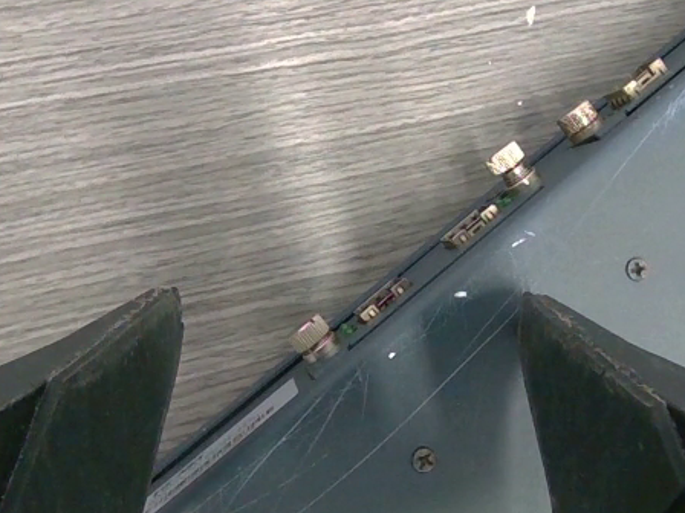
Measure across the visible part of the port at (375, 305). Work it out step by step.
Real size ~ 1.5 cm
Opposite edges: (358, 320), (405, 280)
Size in the image = sqrt((405 - 358)**2 + (320 - 280)**2) = 62 px
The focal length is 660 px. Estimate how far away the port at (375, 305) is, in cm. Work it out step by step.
Depth = focal length * real size / size in the image = 660 * 1.5 / 62 = 16.0 cm
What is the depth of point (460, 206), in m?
0.20
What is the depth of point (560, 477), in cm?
12.0
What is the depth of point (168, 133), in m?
0.18
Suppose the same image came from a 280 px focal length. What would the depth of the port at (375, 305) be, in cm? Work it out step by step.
Depth = focal length * real size / size in the image = 280 * 1.5 / 62 = 6.8 cm
